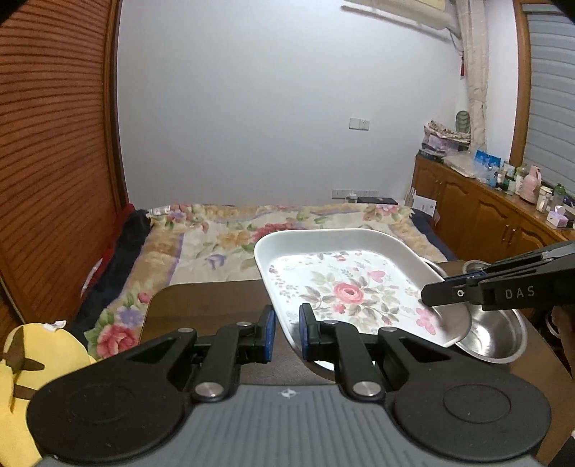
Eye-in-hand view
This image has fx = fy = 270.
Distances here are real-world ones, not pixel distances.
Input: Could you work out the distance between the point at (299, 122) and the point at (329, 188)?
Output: about 58.2 cm
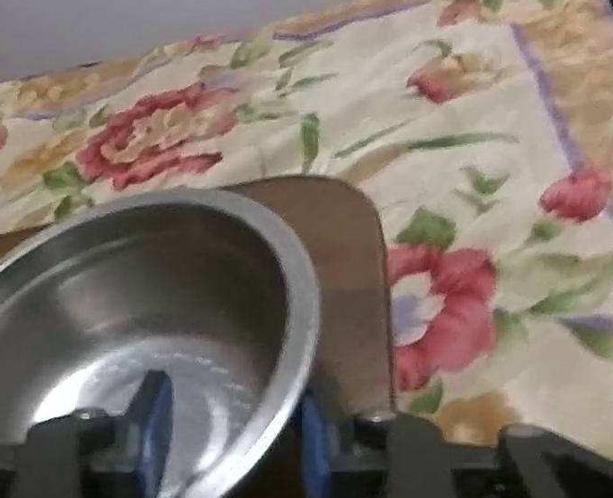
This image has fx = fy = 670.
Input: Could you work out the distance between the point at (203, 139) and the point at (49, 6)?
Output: about 128.9 cm
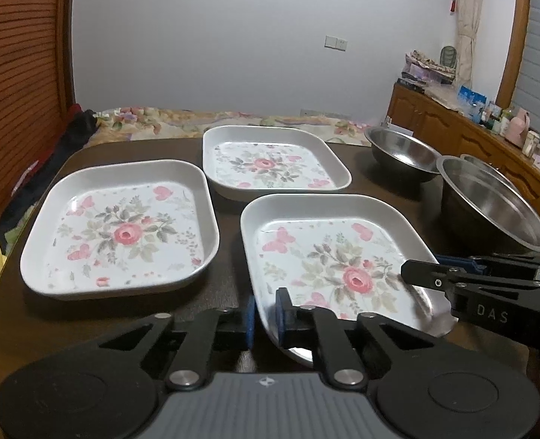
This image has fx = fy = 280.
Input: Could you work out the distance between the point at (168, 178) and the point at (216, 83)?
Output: about 176.2 cm
